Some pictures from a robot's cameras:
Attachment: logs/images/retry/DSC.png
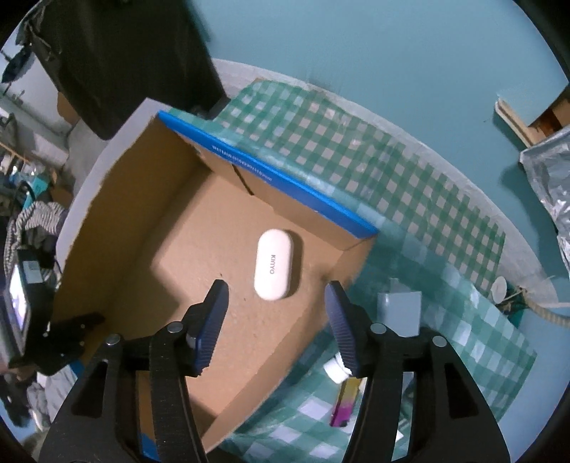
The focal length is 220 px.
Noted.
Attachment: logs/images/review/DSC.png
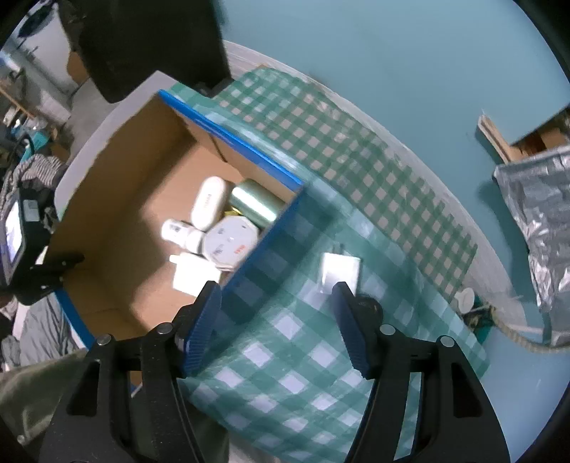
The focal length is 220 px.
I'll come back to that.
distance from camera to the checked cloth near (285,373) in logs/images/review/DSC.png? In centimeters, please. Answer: about 25.6 cm
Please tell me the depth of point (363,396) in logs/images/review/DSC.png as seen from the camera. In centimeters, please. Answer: about 24.4 cm
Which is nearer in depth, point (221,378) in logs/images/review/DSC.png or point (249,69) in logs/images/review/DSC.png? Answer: point (221,378) in logs/images/review/DSC.png
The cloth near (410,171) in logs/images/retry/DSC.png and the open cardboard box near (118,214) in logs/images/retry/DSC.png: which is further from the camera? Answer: the cloth
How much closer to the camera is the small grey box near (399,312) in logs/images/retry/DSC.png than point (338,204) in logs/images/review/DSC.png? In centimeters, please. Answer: 10.1 cm
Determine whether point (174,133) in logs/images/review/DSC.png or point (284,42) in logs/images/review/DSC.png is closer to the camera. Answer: point (174,133) in logs/images/review/DSC.png
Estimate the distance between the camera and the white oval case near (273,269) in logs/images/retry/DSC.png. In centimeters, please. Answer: about 20.9 cm
